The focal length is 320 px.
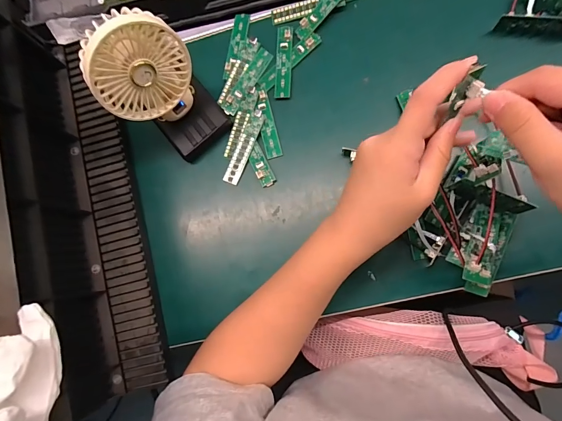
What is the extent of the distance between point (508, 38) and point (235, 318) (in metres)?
0.402

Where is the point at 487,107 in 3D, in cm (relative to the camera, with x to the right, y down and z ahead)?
(12.5, -6.2, 20.2)

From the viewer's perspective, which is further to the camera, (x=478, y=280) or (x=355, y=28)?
(x=355, y=28)

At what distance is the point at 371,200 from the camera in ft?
0.721

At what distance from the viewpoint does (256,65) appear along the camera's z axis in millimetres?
383

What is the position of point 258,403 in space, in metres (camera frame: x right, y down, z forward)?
(-0.019, 0.159, 0.255)

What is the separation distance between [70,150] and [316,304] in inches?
12.47

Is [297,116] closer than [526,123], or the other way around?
[526,123]

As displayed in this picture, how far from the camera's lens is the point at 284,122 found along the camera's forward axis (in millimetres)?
370

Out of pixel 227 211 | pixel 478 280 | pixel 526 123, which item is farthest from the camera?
pixel 227 211

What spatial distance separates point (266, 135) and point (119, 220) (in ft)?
0.612

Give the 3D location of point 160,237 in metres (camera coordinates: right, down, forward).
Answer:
(-0.139, 0.032, 0.372)

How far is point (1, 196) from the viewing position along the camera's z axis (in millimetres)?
232

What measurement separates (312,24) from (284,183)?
7.14 inches

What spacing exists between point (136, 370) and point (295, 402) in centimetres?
17.2

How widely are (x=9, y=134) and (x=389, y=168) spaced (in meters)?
0.325

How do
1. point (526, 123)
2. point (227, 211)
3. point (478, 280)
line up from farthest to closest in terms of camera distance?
point (227, 211) > point (478, 280) > point (526, 123)

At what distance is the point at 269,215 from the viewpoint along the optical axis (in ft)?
1.166

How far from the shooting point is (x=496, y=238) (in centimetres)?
30.1

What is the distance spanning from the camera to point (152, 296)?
34.0cm

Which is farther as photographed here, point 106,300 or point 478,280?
point 106,300

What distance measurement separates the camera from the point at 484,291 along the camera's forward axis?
299mm

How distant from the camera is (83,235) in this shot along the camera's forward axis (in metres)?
0.354
